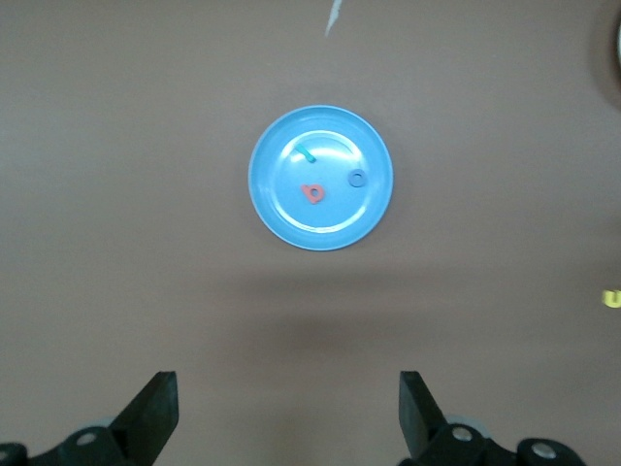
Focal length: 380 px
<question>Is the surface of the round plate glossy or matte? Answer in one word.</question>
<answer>Glossy</answer>
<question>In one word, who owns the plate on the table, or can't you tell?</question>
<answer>Unknown</answer>
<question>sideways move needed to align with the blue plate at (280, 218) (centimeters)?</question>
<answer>left: 3.7</answer>
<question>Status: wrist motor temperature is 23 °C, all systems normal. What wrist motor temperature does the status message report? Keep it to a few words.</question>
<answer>23 °C</answer>
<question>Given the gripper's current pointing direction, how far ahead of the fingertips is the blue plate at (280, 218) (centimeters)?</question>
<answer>37.9</answer>
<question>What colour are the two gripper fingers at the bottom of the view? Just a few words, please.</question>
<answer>They are black.</answer>
